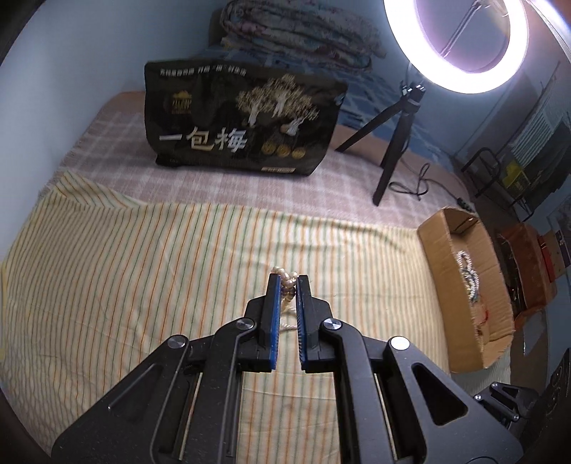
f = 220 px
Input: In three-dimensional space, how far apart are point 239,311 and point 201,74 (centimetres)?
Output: 25.0 cm
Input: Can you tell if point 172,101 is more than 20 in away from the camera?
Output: no
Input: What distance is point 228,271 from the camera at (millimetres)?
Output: 214 mm
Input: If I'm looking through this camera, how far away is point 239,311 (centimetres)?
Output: 19.8 cm
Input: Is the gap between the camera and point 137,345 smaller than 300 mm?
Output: yes
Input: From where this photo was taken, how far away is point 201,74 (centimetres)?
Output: 18.2 cm
